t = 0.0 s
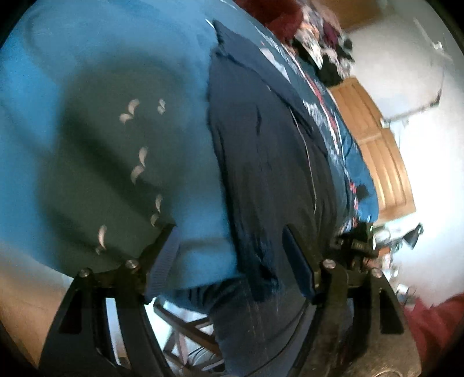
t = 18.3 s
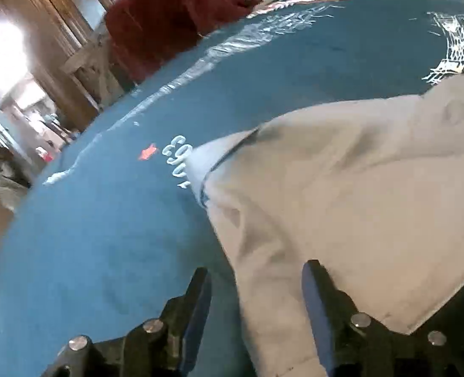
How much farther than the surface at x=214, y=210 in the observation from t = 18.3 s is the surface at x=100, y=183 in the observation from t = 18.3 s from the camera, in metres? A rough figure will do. 0.15 metres
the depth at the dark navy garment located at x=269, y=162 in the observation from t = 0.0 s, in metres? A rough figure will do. 0.19 metres
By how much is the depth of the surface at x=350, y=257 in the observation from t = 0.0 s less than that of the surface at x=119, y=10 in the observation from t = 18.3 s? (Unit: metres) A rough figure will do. 0.51 metres
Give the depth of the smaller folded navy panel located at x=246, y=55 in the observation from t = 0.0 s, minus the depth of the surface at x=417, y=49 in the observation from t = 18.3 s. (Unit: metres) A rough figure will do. 0.04 metres
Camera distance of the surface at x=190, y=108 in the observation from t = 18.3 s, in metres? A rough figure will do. 0.32 metres
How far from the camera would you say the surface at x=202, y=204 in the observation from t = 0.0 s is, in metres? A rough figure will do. 0.12 metres
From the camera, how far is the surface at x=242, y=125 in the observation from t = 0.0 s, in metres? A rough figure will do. 0.17 metres
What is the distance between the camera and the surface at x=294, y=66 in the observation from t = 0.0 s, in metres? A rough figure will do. 0.75 metres
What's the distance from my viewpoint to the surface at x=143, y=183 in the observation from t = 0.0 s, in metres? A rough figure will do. 0.09 metres
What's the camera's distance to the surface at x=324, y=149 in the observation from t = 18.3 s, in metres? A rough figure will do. 0.16 metres
